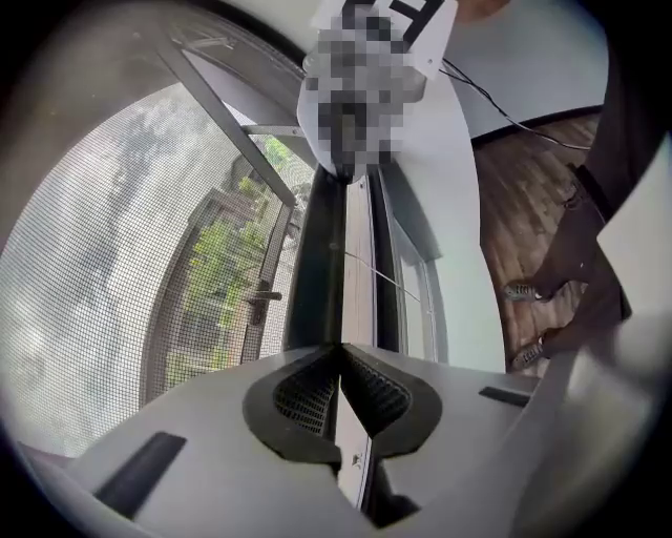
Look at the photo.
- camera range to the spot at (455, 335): 754 millimeters.
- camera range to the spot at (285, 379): 61 millimeters.
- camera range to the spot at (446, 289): 896 millimeters.
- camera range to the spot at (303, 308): 110 millimeters.
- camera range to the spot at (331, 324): 111 millimeters.
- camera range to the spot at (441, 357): 754 millimeters.
